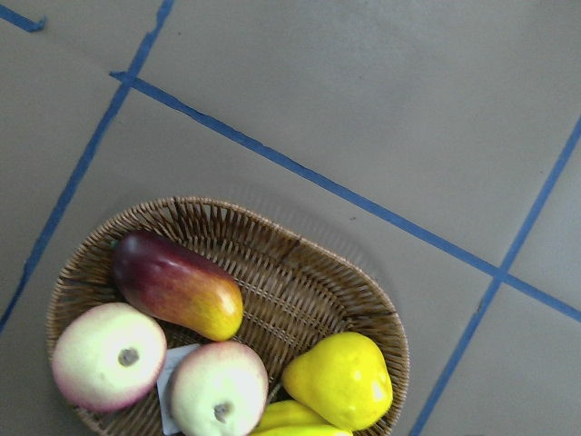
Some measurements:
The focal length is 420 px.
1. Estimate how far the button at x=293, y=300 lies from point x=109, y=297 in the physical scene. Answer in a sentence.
I'd need a view that shows the button, and this one doesn't.
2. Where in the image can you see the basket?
x=300, y=282
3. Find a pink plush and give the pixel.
I can't see the pink plush here.
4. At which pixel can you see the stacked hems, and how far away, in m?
I can't tell, because I don't see any stacked hems.
